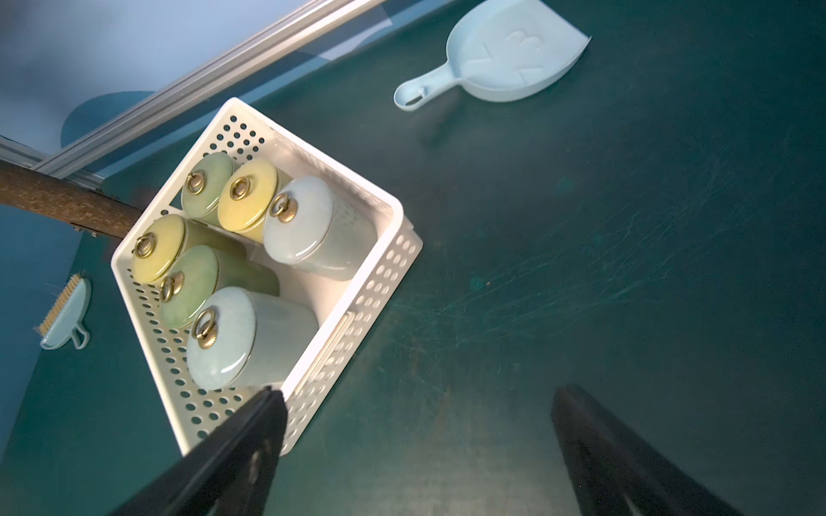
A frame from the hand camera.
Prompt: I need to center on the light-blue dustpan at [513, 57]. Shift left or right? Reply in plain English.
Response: Compared with the jaws, the light-blue dustpan at [513, 57] is off to the right.

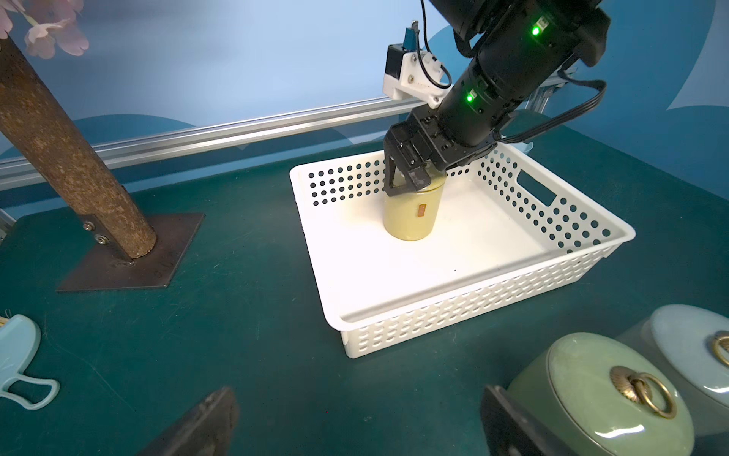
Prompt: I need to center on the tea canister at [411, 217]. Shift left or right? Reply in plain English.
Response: Compared with the jaws, the tea canister at [411, 217] is off to the right.

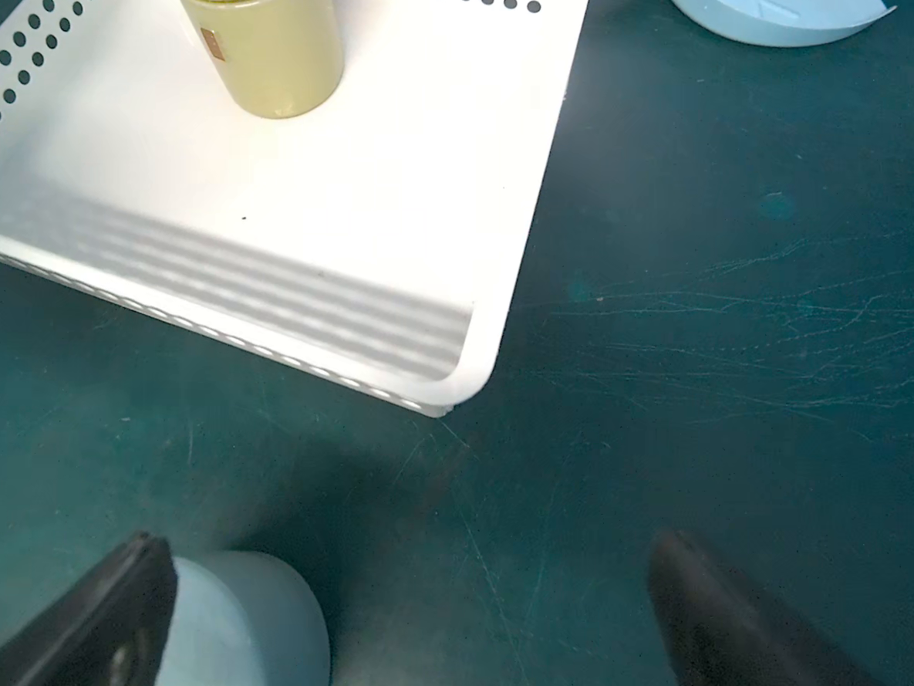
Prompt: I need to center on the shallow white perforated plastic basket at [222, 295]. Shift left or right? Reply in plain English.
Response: Compared with the jaws, the shallow white perforated plastic basket at [222, 295] is off to the left.

